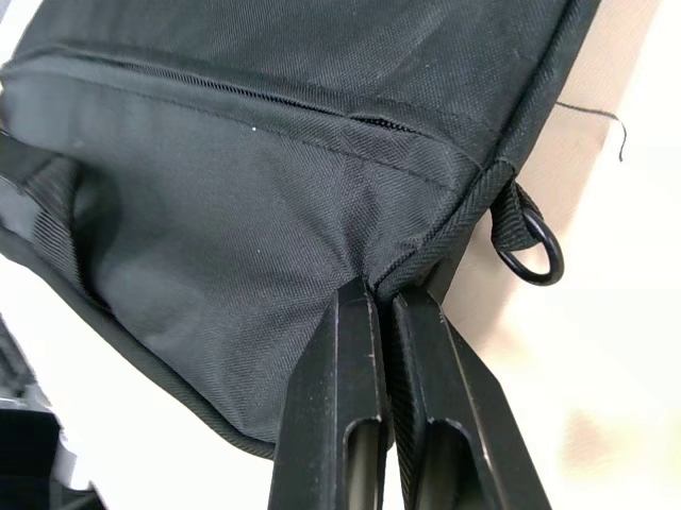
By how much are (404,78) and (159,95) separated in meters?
0.094

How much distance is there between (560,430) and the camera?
0.105m

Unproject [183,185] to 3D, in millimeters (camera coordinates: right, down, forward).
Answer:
(-51, -22, 138)

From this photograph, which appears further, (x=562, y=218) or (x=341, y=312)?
(x=562, y=218)

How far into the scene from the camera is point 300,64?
11.7 centimetres

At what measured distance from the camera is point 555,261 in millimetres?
93

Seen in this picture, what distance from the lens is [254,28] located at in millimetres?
129

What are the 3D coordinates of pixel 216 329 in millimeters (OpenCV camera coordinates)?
(-35, 22, 121)

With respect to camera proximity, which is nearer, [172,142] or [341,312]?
[341,312]

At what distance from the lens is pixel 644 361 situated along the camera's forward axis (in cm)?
10.0

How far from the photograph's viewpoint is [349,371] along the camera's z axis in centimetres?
6.4

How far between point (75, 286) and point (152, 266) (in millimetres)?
51

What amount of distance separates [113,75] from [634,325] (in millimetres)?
195

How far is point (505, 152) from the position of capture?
86 millimetres

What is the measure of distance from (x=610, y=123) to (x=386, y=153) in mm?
61

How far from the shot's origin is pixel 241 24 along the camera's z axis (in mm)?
132
